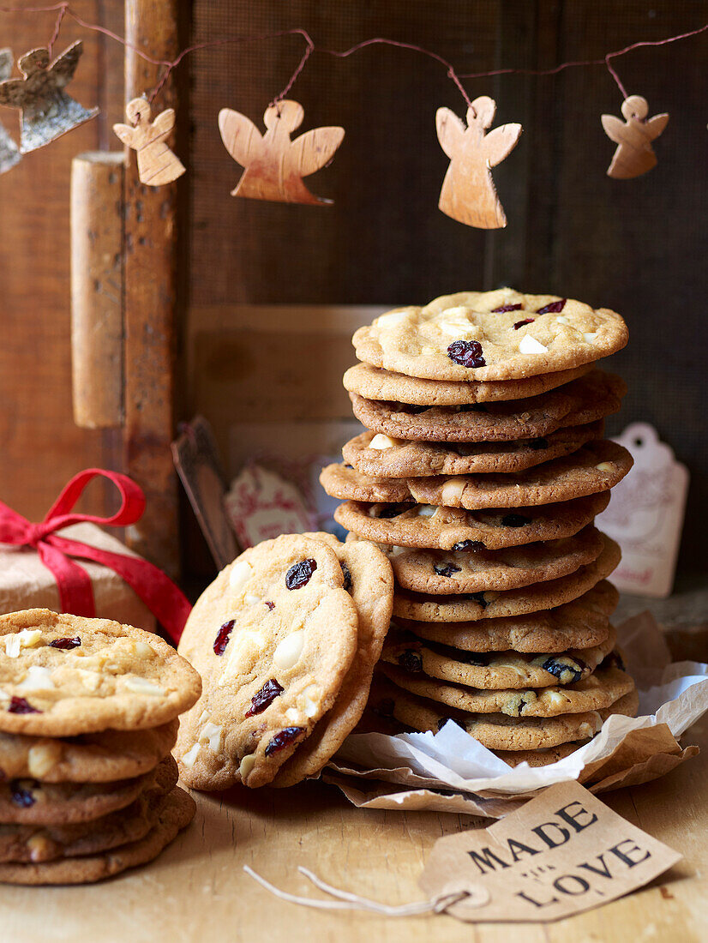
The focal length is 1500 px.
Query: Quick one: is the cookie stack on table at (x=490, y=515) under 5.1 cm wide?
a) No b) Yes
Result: a) No
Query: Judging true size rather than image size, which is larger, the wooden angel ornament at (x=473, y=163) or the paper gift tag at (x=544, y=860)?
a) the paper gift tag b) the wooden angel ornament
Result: a) the paper gift tag
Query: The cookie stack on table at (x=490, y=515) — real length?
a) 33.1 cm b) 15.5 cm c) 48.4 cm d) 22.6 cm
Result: b) 15.5 cm
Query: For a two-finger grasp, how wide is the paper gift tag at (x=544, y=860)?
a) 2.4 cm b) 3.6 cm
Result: b) 3.6 cm
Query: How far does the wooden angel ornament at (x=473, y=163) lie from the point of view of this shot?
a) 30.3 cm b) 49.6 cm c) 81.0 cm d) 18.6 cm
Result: b) 49.6 cm
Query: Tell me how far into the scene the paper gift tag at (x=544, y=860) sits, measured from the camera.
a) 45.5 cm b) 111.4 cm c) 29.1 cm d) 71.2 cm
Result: a) 45.5 cm
